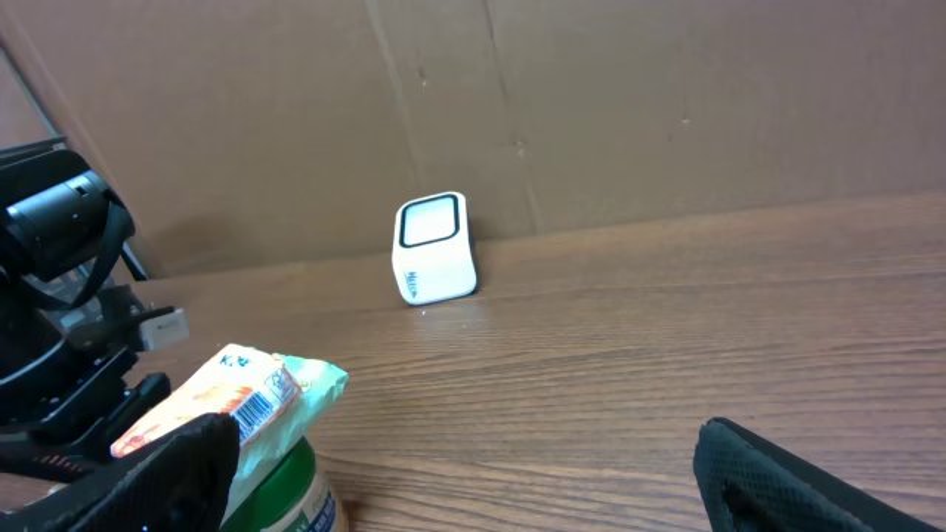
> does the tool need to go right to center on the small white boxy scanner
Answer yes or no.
No
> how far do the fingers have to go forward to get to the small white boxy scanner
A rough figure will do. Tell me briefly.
Around 16 in to go.
